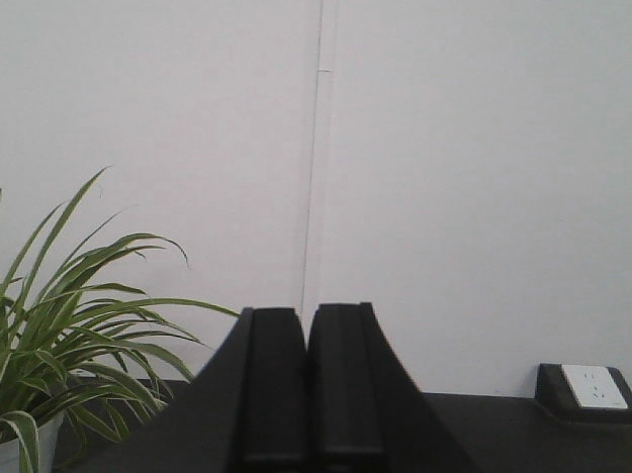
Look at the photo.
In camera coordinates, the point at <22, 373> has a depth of 0.461 meters.
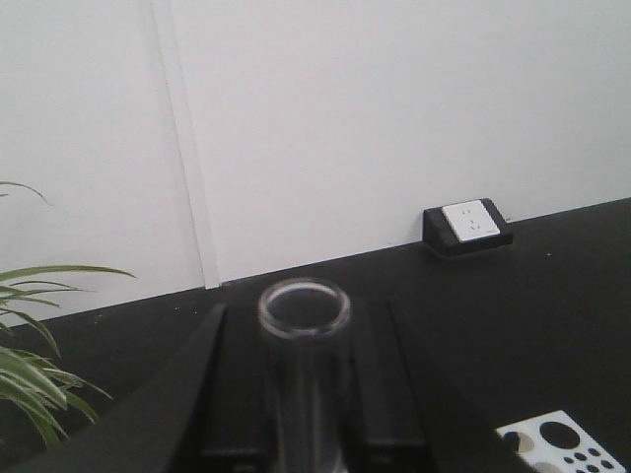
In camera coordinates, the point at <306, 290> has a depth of 0.097 meters.
